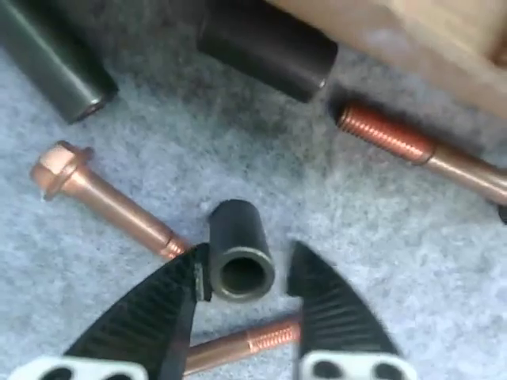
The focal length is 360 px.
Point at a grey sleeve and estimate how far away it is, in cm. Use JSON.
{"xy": [55, 58], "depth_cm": 10.0}
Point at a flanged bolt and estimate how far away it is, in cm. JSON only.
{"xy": [104, 197], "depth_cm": 12.1}
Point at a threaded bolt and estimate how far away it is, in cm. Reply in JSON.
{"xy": [412, 147], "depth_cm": 10.9}
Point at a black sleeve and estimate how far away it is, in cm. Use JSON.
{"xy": [270, 43], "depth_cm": 9.7}
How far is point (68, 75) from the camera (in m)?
0.101
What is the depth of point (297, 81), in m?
0.101
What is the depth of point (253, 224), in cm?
11.2
